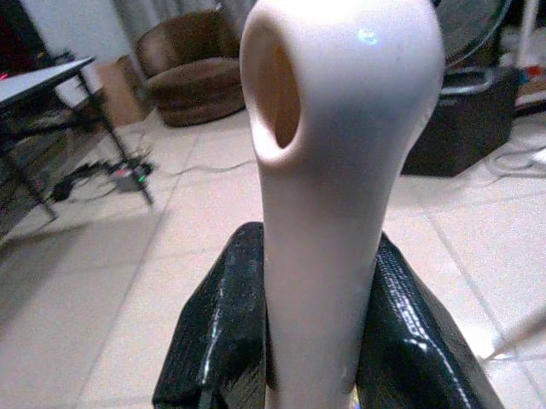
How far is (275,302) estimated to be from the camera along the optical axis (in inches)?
2.51

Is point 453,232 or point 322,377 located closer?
point 322,377

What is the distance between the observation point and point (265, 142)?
61 mm

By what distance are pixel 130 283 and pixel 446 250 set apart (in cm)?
97.1

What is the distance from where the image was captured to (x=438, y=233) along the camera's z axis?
102.2 cm

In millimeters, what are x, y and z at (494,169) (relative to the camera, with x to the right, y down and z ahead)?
(764, -124, 1204)

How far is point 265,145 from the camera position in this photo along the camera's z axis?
6.0 cm

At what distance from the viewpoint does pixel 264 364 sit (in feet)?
0.207

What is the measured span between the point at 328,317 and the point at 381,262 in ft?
0.058

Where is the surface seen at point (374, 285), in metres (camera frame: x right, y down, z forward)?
(0.019, 0.016, 0.067)

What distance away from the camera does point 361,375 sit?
0.070 metres

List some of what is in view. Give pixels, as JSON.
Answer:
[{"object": "brown armchair", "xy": [192, 64]}, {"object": "broom handle", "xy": [333, 187]}]

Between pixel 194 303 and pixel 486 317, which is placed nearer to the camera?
pixel 194 303

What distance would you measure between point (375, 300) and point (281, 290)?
18 mm

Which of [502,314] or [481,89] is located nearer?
[502,314]

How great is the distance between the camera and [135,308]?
103.3 centimetres

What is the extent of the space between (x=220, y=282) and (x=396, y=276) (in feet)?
0.113

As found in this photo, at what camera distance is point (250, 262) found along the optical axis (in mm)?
67
